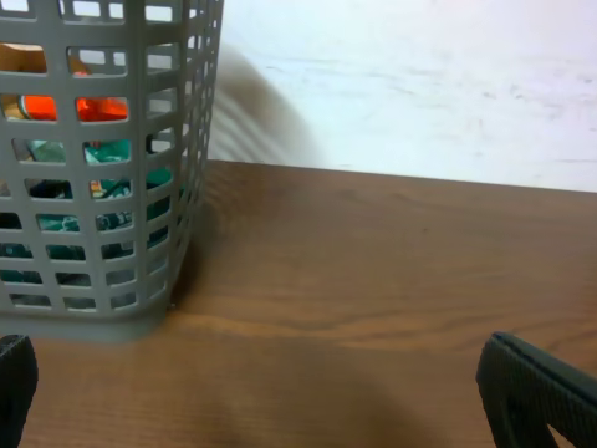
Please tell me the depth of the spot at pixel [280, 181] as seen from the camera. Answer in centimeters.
around 57.8 cm

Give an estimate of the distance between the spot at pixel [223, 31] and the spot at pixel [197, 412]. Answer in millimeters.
around 465 mm

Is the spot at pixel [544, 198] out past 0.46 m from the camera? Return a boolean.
true

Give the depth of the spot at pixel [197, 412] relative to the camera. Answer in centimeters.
around 26.1 cm

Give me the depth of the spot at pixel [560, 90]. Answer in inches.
around 22.6 in

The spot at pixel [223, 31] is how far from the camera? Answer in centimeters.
around 52.7 cm

